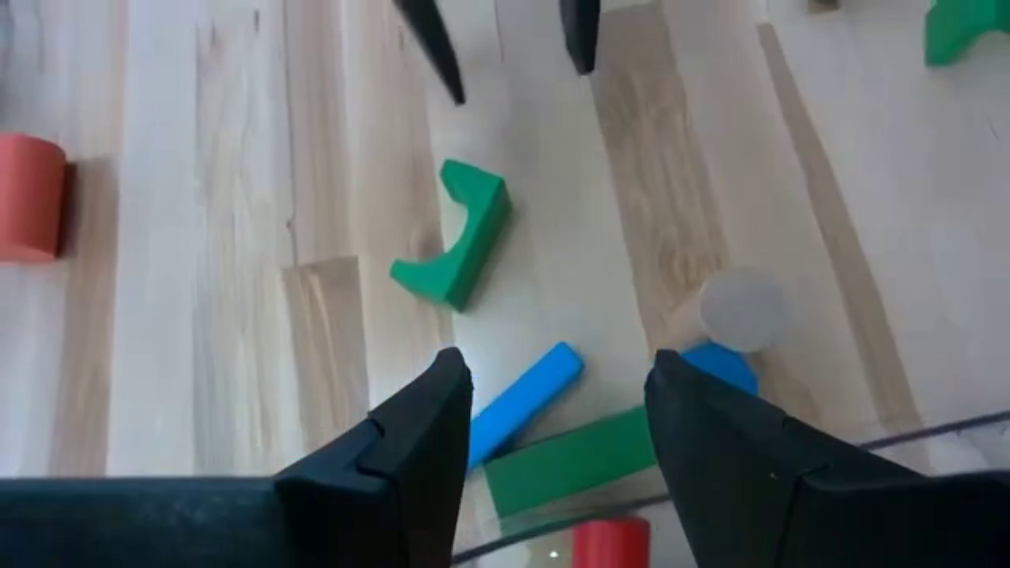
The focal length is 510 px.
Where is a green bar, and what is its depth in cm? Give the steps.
Position in the image: (570, 463)
Opposite edges: (561, 434), (581, 491)
Span in pixels = √((581 - 561)² + (491 - 434)²) = 60 px
Physical span ≈ 2.3 cm
Distance = focal length × physical span / span in pixels = 510 × 2.3 / 60 = 19.6 cm
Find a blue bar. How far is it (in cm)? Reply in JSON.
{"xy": [521, 401], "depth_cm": 20.7}
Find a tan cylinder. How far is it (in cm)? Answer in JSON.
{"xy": [742, 308], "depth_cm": 17.3}
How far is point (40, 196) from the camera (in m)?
0.259
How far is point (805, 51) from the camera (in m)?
0.259
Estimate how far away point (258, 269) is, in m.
0.258
